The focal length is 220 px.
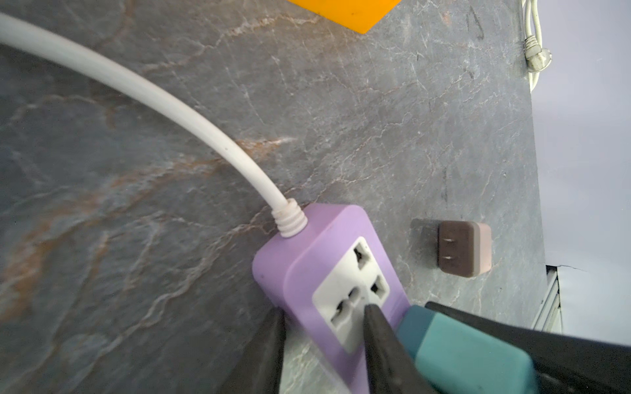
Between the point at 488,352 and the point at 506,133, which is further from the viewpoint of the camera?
the point at 506,133

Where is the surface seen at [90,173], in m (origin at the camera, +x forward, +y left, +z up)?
(0.072, 0.074, 0.006)

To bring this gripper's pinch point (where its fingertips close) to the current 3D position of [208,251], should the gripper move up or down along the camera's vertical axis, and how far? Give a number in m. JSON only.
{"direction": "up", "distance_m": 0.028}

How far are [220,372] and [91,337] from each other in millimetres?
46

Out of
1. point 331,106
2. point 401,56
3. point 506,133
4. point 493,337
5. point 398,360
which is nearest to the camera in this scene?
point 398,360

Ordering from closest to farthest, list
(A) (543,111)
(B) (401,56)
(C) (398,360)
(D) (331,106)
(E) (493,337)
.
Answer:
(C) (398,360), (E) (493,337), (D) (331,106), (B) (401,56), (A) (543,111)

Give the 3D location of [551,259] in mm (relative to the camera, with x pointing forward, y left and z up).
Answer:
(447, -466, -125)

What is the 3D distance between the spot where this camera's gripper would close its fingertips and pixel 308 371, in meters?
0.04

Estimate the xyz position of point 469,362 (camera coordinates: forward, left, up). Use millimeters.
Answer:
(83, -56, -59)

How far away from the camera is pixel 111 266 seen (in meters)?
0.07

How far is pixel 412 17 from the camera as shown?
0.18 metres

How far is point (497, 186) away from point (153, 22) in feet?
1.16

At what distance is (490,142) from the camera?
0.27 m

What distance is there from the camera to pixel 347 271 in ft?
0.30

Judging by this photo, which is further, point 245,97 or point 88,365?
point 245,97

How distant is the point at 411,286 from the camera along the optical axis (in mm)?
169

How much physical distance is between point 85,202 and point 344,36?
14.6 centimetres

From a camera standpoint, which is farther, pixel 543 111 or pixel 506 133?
pixel 543 111

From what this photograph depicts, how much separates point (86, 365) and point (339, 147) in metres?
0.13

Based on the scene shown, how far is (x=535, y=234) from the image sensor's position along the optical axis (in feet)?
1.25

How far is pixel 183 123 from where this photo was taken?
0.08 metres

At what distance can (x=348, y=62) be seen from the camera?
13.9cm

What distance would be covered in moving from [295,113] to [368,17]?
7.4cm

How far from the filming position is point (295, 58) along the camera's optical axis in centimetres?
11.7

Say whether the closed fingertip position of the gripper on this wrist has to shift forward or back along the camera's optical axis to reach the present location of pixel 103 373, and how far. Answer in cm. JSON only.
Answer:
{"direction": "back", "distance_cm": 2.2}

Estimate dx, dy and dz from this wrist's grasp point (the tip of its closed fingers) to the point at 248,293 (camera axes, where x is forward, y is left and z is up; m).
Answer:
(0.005, 0.031, 0.009)
